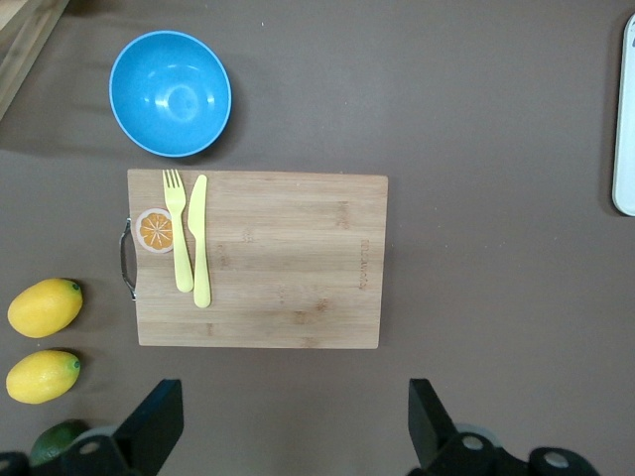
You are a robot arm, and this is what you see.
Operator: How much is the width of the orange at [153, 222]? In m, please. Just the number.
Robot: 0.046
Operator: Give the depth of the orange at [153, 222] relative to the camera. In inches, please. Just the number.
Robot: 19.1
